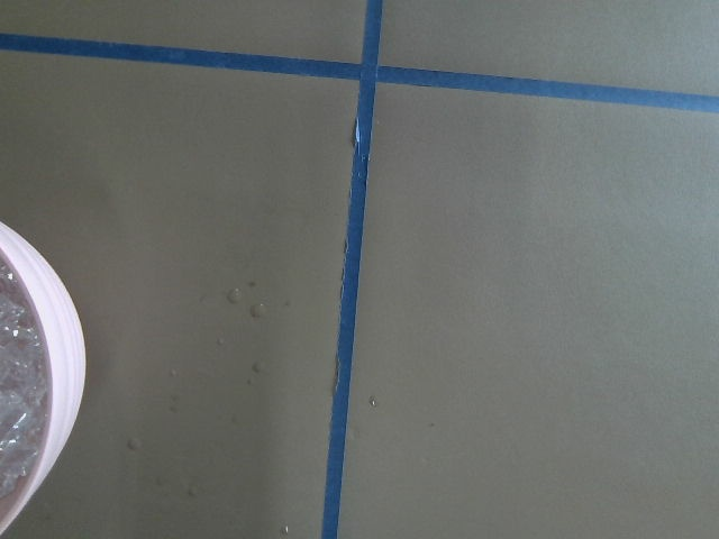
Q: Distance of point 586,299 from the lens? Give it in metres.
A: 0.336
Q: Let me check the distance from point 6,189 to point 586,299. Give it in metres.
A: 0.376
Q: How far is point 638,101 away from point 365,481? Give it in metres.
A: 0.301
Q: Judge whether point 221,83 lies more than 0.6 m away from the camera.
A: No.
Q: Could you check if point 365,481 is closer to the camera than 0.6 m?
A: Yes.
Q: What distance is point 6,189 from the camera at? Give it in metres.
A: 0.325
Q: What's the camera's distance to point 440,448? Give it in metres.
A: 0.337
